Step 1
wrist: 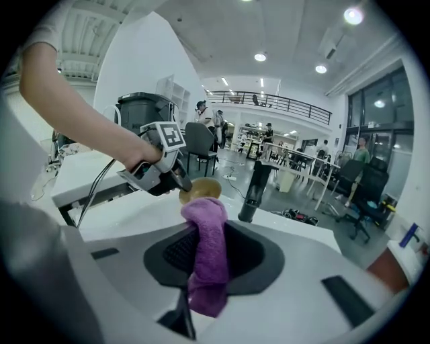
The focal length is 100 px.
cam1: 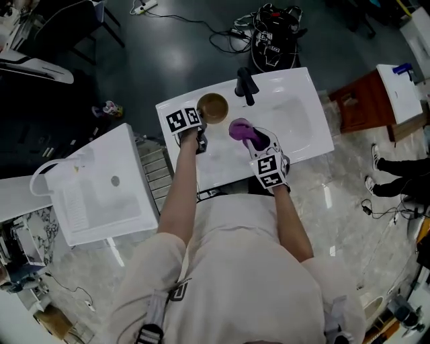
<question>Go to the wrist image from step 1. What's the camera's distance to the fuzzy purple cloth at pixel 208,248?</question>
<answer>0.08 metres</answer>
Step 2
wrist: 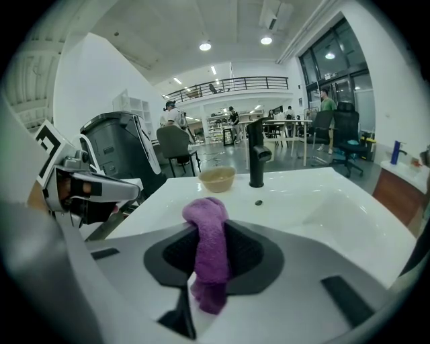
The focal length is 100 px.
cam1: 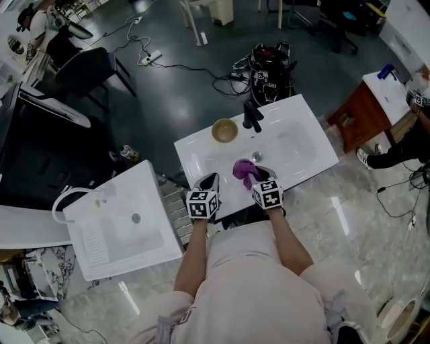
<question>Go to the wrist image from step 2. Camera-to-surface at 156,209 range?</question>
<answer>0.24 metres</answer>
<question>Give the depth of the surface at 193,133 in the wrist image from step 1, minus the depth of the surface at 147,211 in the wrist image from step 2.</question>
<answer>0.97 metres</answer>
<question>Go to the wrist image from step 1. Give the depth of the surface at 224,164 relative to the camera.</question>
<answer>2.54 metres</answer>
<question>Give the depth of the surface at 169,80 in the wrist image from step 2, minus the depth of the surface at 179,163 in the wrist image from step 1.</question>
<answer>4.08 metres</answer>
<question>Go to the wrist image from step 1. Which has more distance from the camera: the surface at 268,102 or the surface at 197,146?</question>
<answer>the surface at 268,102</answer>
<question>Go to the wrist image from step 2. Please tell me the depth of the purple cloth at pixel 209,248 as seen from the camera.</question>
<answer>0.08 metres</answer>
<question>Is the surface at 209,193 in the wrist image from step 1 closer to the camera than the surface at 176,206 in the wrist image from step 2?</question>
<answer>no</answer>
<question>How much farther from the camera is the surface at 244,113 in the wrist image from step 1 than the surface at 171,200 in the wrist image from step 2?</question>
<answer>4.67 metres</answer>
